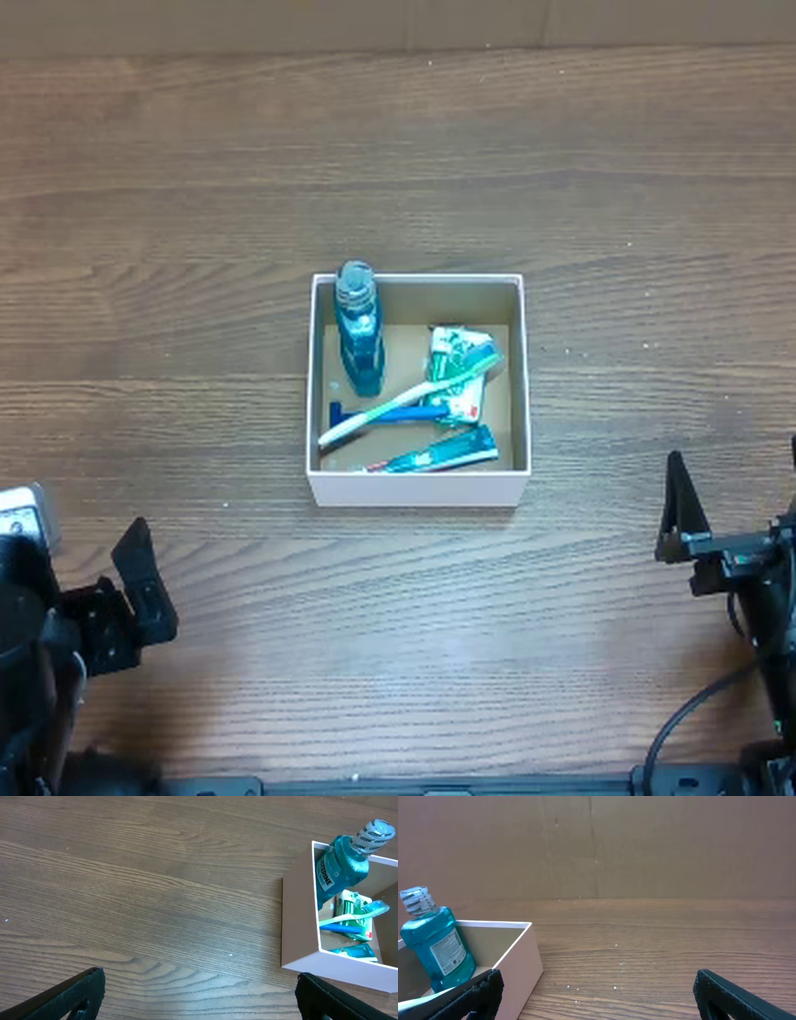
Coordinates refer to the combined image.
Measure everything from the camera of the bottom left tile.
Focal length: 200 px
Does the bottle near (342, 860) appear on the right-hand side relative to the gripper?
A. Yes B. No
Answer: A
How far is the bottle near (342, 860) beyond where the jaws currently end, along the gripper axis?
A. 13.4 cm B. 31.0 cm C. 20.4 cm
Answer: C
